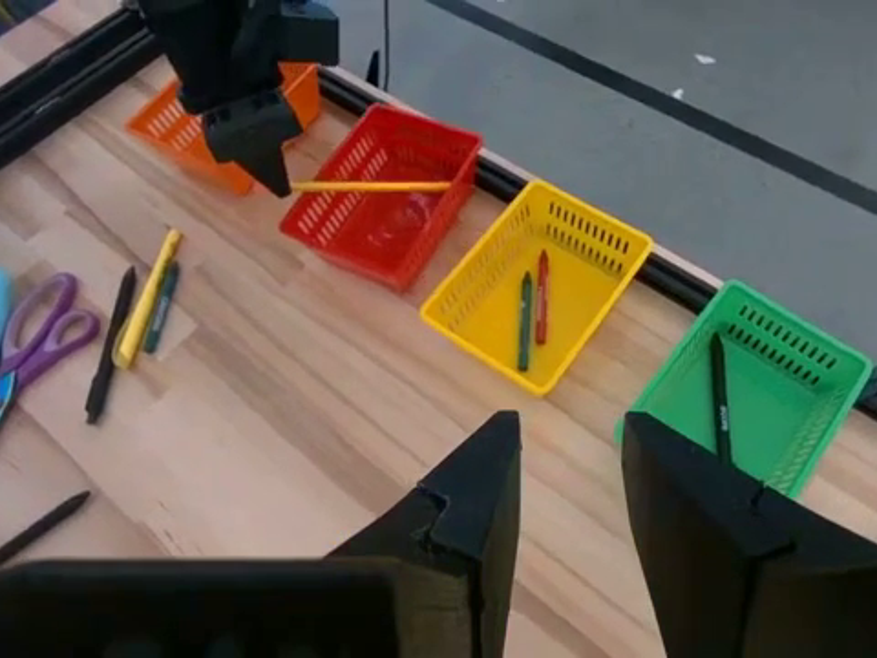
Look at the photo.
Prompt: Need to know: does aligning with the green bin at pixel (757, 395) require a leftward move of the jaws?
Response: No.

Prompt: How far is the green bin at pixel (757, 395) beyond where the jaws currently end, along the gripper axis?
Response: Close to 309 millimetres.

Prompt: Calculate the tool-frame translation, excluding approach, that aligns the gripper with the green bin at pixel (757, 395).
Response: Move 168 millimetres right and 147 millimetres down.

